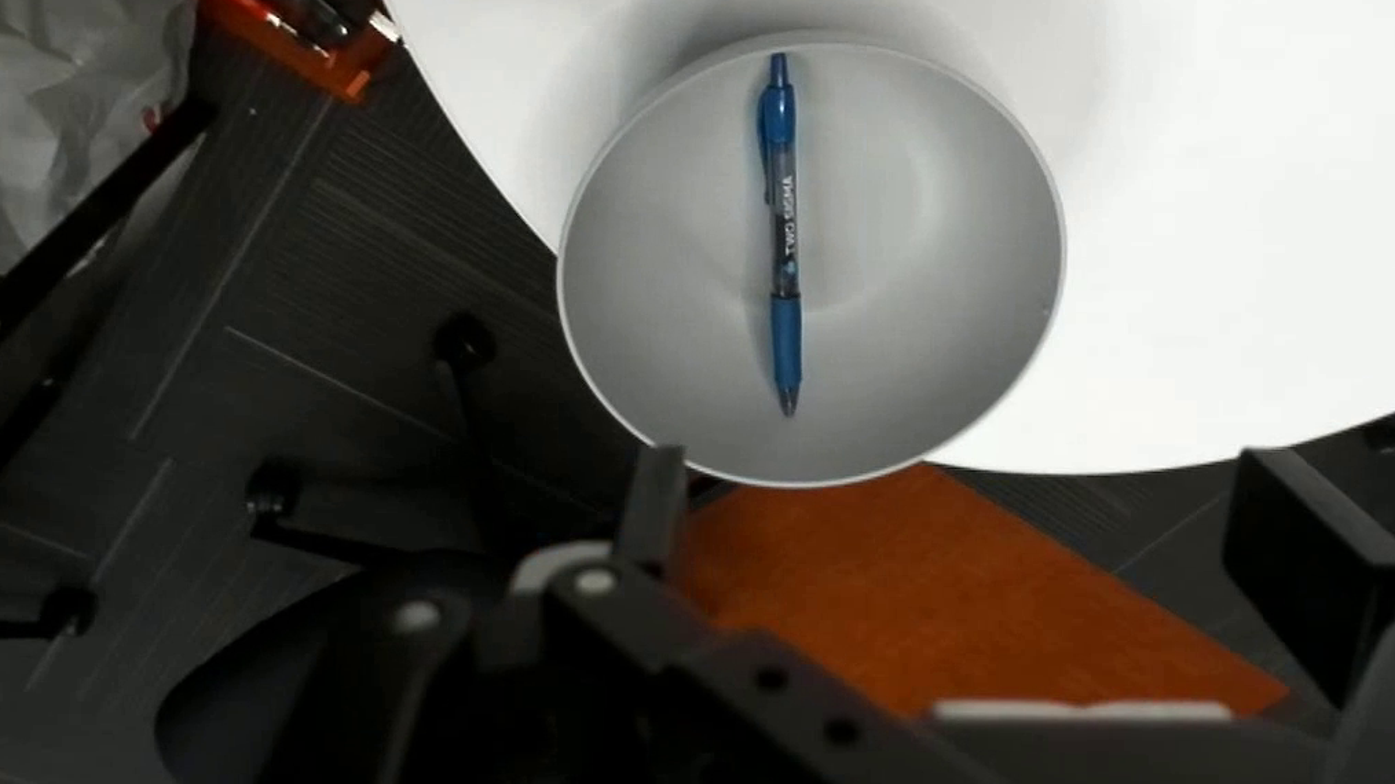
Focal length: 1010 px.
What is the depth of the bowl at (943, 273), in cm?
36.7
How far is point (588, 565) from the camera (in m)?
0.118
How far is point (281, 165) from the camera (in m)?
1.077
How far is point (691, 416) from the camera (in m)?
0.390
